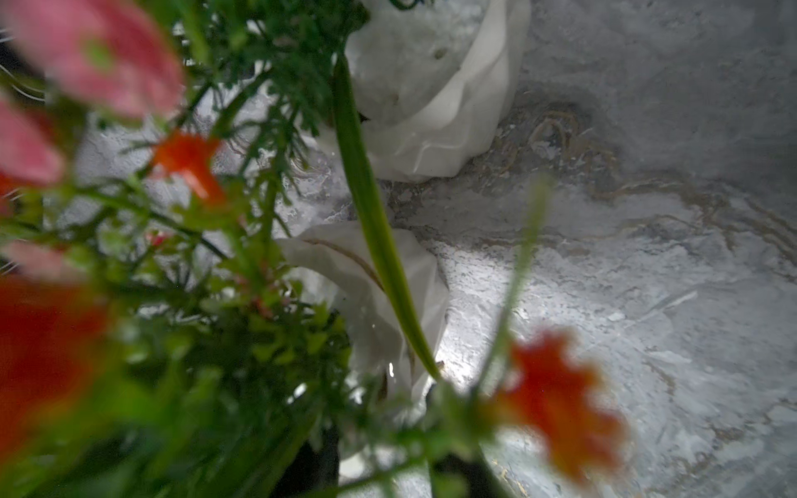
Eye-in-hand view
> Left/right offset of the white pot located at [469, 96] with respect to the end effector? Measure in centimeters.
Best guess: 2.3 cm right.
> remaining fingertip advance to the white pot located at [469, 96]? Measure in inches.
1.1 in ahead.
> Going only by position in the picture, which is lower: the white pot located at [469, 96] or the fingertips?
In the picture, the fingertips appear lower than the white pot located at [469, 96].
